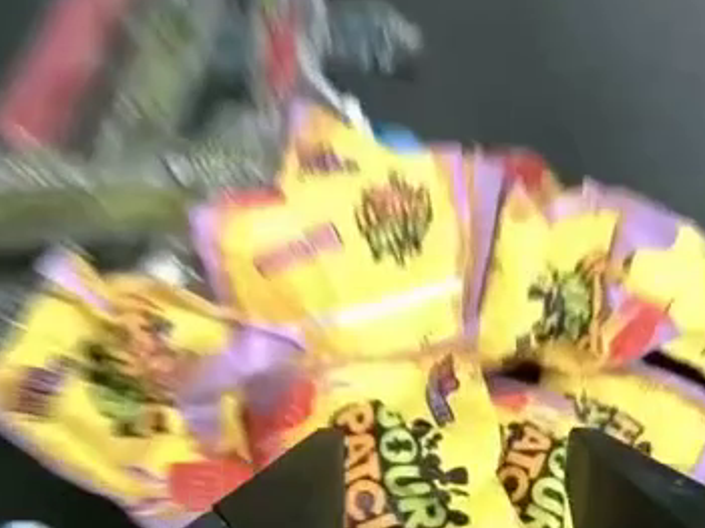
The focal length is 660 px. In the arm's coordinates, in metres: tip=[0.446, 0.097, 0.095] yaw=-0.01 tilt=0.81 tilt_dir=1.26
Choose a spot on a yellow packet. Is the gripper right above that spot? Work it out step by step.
Yellow packet: pixel (412, 464)
Spot straight below the gripper: (384, 497)
Offset right in the picture ≈ 0.006 m
Offset up in the picture ≈ 0.007 m
Picture right, in the arm's axes = (cos(yaw), sin(yaw)) = (cos(-0.01), sin(-0.01)) = (1.000, -0.010)
Picture up, in the arm's axes = (-sin(yaw), cos(yaw)) = (0.010, 1.000)
Move = offset right · picture right + offset up · picture up = 0.006 · (1.000, -0.010) + 0.007 · (0.010, 1.000) = (0.006, 0.007) m
New position = tip + move = (0.446, 0.097) + (0.006, 0.007) = (0.452, 0.104) m
Distance to move = √(0.006² + 0.007²) = 0.009 m
Lined up (within 0.02 m)? 0.009 < 0.02, so yes
